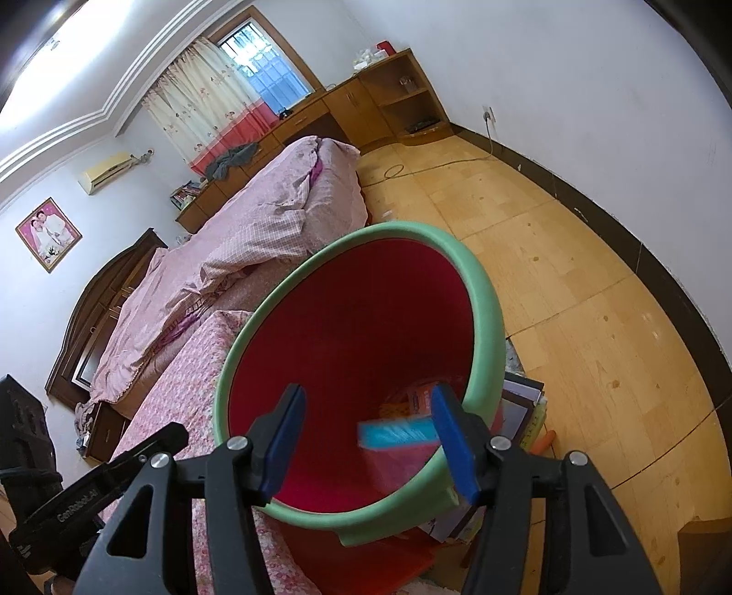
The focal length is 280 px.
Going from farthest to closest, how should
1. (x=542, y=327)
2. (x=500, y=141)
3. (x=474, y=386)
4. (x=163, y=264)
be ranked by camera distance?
(x=163, y=264)
(x=500, y=141)
(x=542, y=327)
(x=474, y=386)

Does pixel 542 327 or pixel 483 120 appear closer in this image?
pixel 542 327

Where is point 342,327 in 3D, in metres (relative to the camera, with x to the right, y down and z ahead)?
(-0.028, 0.011, 0.323)

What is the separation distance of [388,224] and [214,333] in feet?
1.00

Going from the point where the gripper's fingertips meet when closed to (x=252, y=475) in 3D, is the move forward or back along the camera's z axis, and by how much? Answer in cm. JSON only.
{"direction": "back", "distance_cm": 6.1}

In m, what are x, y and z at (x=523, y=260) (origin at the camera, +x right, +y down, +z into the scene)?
(0.532, -0.198, 0.841)

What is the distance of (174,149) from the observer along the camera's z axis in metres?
2.46

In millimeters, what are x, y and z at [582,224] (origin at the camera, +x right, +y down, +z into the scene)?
(796, -348, 770)

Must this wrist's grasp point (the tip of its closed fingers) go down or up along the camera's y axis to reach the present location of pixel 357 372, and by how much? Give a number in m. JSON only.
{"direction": "down", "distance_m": 0.033}

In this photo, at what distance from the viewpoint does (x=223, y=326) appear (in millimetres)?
403

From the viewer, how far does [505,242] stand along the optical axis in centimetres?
93.1

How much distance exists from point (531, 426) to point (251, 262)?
27.33 inches

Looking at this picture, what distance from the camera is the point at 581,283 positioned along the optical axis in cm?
66.9

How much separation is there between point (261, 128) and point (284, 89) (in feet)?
1.94

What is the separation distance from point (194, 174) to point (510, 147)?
11.611ft

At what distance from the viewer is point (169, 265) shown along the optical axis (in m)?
1.91

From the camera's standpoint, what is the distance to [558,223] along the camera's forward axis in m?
0.83

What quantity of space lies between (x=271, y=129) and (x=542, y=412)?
3158 millimetres

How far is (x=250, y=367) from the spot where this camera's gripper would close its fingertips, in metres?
0.18

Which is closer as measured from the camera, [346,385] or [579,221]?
[346,385]

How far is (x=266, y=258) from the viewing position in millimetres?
660

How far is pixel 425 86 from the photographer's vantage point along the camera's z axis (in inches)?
60.77

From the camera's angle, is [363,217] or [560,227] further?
[363,217]

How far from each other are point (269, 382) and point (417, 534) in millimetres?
284

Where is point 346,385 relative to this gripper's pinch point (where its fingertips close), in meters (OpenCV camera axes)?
(-0.028, 0.050, 0.226)

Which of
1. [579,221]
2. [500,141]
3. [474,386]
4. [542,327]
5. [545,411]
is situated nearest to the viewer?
[474,386]

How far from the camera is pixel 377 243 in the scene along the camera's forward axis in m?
0.24
